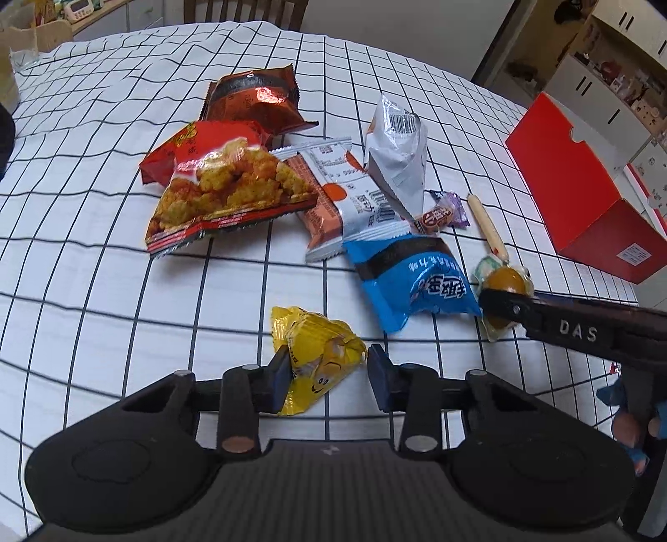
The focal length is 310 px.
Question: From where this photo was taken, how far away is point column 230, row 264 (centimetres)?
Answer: Maybe 17.3cm.

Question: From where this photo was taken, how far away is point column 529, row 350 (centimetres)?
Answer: Maybe 19.4cm.

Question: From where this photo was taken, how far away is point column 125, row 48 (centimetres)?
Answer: Maybe 28.0cm.

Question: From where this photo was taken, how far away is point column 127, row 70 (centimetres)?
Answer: Maybe 25.2cm.

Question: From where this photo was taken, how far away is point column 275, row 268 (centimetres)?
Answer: Maybe 17.8cm.

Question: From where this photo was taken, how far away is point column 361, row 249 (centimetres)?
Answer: Maybe 17.8cm.

